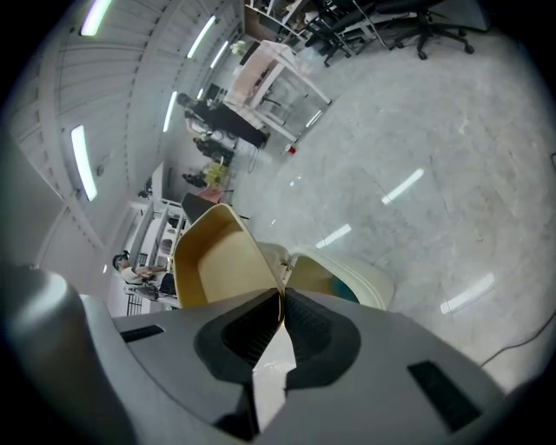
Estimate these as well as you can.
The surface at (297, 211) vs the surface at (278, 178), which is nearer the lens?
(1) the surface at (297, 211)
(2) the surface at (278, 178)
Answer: 1
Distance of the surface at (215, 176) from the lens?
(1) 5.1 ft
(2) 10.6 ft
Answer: 2
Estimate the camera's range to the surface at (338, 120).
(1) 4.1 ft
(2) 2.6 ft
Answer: 2
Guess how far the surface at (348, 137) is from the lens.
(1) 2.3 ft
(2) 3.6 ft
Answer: 1
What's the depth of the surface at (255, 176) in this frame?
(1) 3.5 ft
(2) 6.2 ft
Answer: 2
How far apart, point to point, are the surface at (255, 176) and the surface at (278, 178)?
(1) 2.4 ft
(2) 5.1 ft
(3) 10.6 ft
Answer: 1
